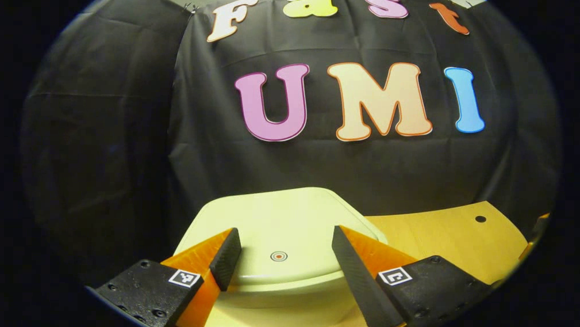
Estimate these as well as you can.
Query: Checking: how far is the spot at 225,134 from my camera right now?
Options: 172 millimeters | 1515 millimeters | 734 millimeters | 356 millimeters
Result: 734 millimeters
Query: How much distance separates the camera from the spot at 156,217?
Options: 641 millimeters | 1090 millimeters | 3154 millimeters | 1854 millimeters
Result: 641 millimeters
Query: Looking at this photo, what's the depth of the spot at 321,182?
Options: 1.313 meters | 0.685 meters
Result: 0.685 meters
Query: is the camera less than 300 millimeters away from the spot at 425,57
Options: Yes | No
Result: No
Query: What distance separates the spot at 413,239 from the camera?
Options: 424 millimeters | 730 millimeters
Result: 424 millimeters
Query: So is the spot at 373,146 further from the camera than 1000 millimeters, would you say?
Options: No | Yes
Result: No
